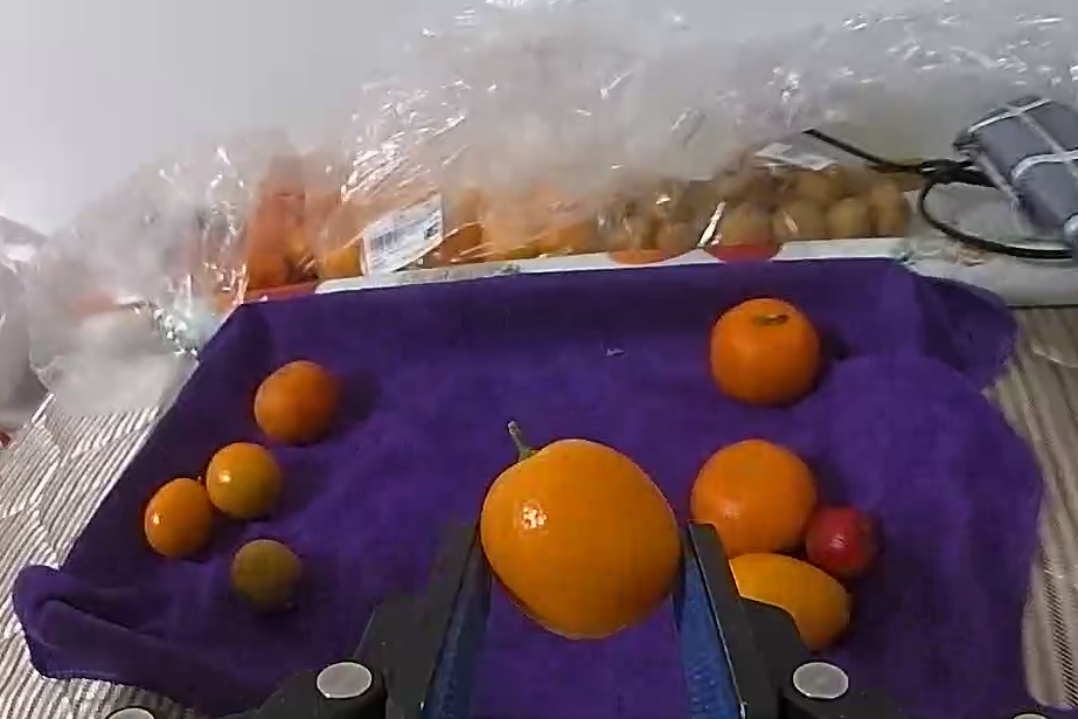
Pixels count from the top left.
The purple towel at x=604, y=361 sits 31.2 centimetres from the camera.
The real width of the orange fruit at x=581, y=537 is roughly 2.8 centimetres.
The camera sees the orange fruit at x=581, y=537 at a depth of 10.2 centimetres.
